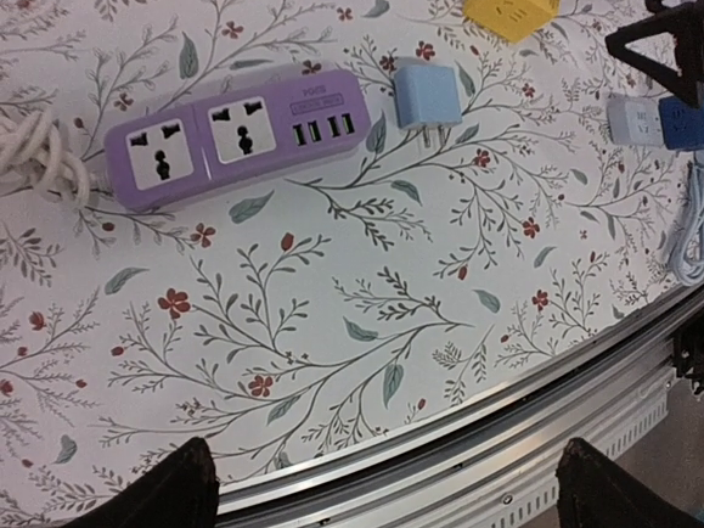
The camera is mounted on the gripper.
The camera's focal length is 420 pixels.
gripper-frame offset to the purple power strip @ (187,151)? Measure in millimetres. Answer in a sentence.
To land the fingertips on the purple power strip @ (187,151), translate the gripper 111 millimeters left, 52 millimeters up and 151 millimeters forward.
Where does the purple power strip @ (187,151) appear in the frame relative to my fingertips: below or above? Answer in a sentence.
In the frame, the purple power strip @ (187,151) is above the fingertips.
